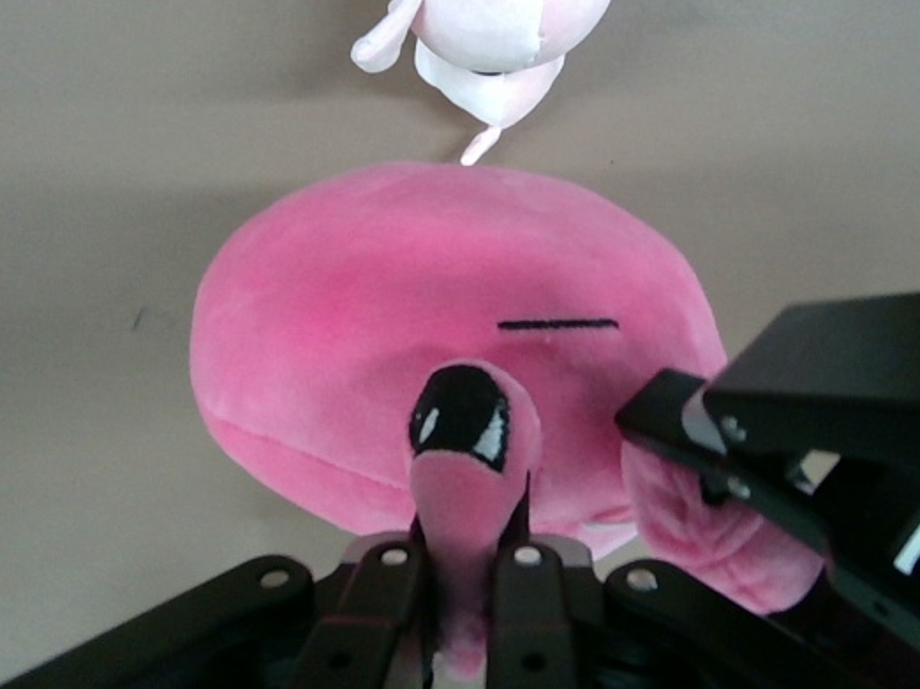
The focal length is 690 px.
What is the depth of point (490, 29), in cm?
30.3
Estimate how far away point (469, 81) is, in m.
0.387
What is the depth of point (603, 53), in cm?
46.2
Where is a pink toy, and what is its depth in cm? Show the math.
Location: (427, 337)
Edge pixels: (300, 503), (712, 324)
Size in pixels = √((712 − 300)² + (503 − 324)²) = 449 px
Actual size ≈ 13.6 cm
Depth = focal length × actual size / size in pixels = 690 × 13.6 / 449 = 20.9 cm
